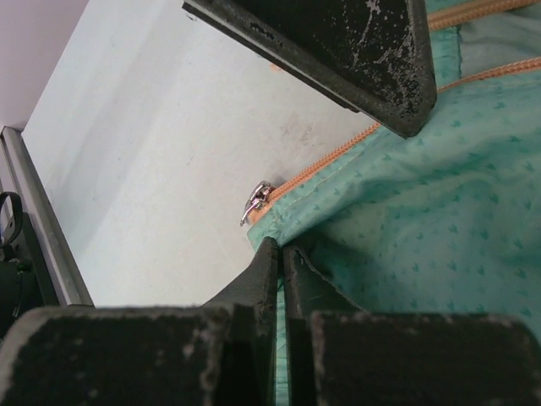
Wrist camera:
Tell me which of the zipper slider at (258, 201) and the spot at pixel (164, 149) sits nearer to the lens. Reply in plain English.
=> When the zipper slider at (258, 201) and the spot at pixel (164, 149) are compared by distance to the camera, the closer is the zipper slider at (258, 201).
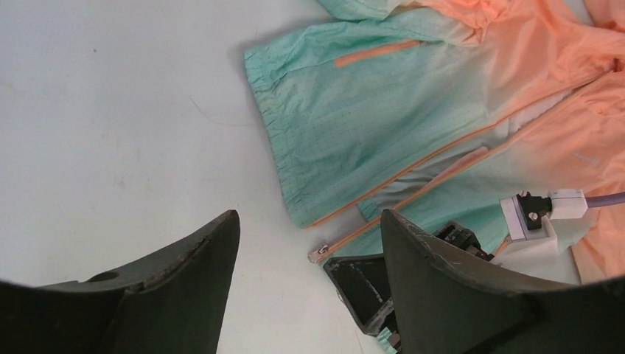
Tell me which of the spot at pixel (464, 312) and the spot at pixel (489, 22) sits nearer to the lens. Reply in plain English.
=> When the spot at pixel (464, 312) and the spot at pixel (489, 22) are compared by distance to the camera, the closer is the spot at pixel (464, 312).
